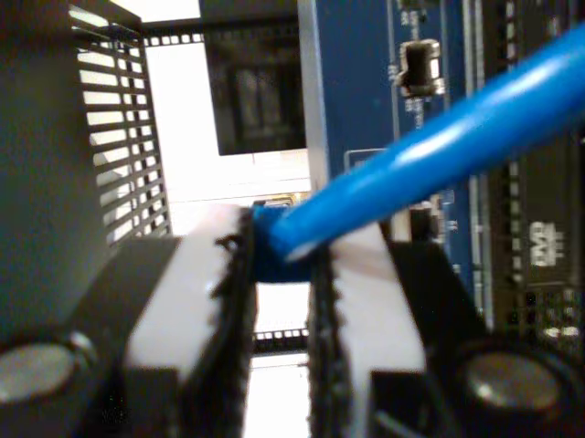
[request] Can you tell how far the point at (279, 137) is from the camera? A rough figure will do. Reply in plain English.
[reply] Maybe 2.4 meters.
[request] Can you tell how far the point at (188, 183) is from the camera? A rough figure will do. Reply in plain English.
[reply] Maybe 2.6 meters.
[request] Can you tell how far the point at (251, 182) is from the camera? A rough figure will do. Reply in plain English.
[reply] Maybe 2.6 meters.
